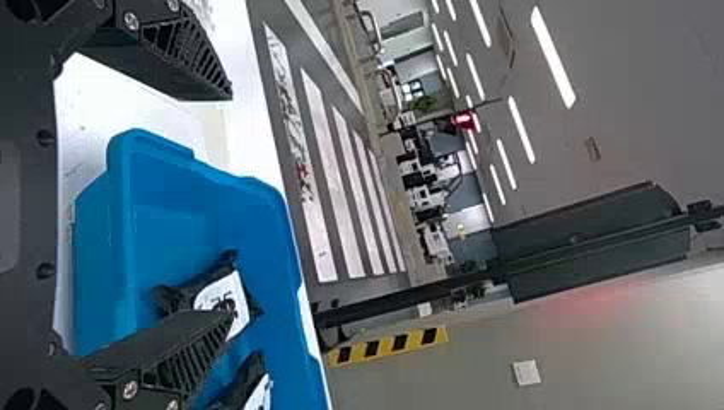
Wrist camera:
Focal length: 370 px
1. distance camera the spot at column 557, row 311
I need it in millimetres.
2110 millimetres
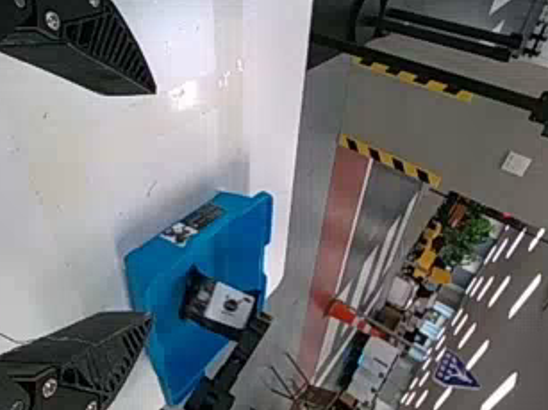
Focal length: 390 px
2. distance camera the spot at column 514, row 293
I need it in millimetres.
6698 millimetres
